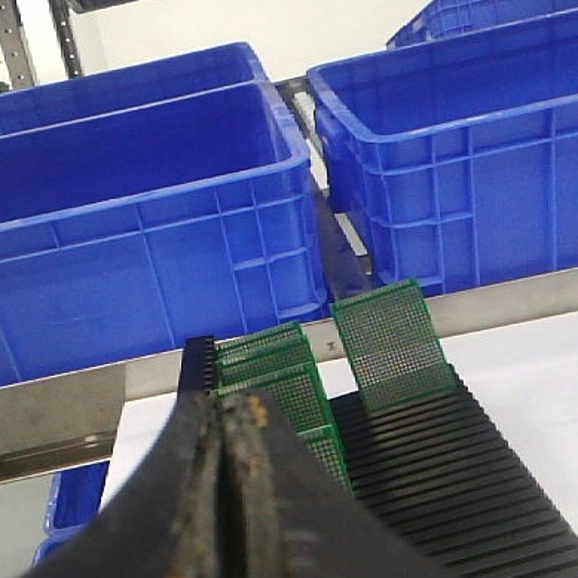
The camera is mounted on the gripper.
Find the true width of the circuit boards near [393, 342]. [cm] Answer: About 5.7 centimetres, judging by the image.
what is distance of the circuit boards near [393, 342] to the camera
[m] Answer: Roughly 0.473 metres from the viewpoint.
